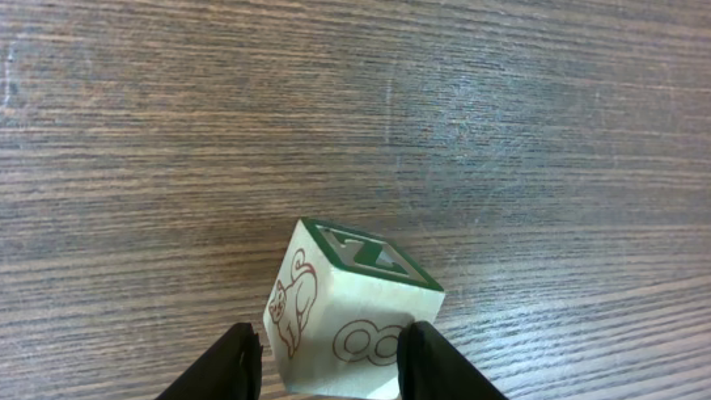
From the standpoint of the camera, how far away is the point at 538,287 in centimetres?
15.0

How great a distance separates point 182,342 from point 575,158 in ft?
0.422

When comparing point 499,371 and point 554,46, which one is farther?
point 499,371

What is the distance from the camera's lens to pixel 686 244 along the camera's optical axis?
172 mm

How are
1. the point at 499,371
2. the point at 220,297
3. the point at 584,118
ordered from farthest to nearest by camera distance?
the point at 499,371
the point at 584,118
the point at 220,297

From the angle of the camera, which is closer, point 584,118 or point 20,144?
point 20,144

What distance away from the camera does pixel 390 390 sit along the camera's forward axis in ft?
0.301

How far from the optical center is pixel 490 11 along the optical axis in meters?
0.111

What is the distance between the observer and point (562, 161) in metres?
0.136

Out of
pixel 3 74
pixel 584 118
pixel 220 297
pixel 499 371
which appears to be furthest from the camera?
pixel 499 371

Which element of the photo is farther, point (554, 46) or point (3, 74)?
point (554, 46)

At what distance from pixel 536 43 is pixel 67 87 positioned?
116mm

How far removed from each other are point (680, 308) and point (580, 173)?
94 millimetres

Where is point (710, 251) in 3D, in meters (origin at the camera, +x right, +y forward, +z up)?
(0.144, 0.178, -0.021)

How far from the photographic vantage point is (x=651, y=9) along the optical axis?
12.9 centimetres

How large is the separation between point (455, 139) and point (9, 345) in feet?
0.400

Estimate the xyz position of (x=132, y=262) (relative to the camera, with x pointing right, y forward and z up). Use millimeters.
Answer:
(-53, 99, -15)

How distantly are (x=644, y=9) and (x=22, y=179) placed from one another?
0.557 ft

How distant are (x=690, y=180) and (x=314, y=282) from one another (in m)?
0.152

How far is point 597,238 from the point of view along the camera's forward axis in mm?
152

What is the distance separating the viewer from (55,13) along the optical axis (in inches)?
3.10

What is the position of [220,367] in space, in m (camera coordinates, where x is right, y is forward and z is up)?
(-0.023, 0.071, -0.028)

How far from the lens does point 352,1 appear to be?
9.8 cm
